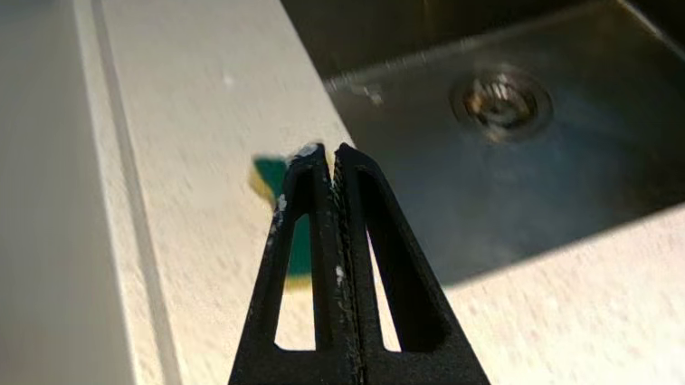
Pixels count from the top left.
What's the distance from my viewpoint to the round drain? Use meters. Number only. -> 0.693
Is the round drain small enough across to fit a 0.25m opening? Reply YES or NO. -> YES
